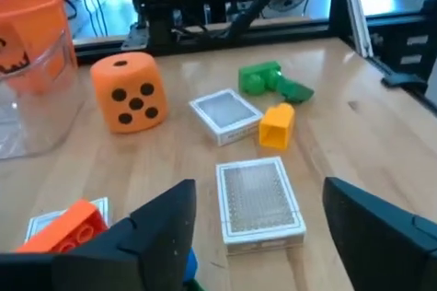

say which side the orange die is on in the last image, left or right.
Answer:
left
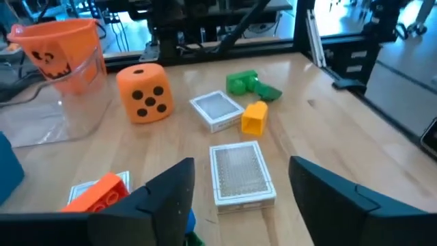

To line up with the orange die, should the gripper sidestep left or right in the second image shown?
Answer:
left
